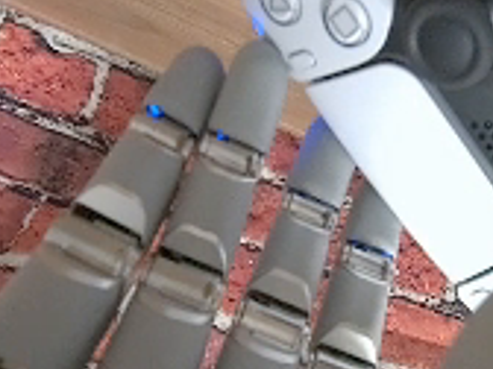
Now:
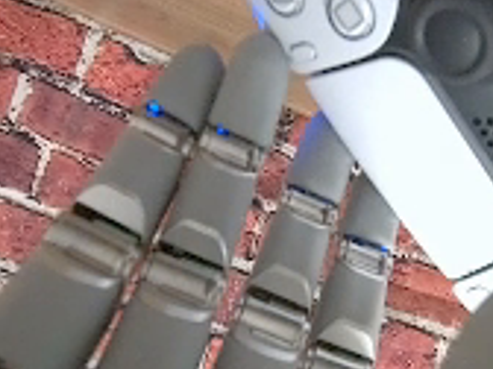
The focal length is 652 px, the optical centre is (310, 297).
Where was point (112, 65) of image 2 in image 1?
[18, 56]
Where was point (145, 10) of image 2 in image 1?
out of view
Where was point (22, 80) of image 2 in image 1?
out of view
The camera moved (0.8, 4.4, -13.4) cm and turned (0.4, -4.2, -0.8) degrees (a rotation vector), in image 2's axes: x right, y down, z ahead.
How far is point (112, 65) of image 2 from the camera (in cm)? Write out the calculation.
Match in image 1: (18, 56)
Lens distortion: small, but non-square pixels can throw off triangulation
Estimated depth ~ 75.0 cm
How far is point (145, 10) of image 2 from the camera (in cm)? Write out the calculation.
Match in image 1: out of view, so can't triangulate
Estimated depth ~ 65.2 cm
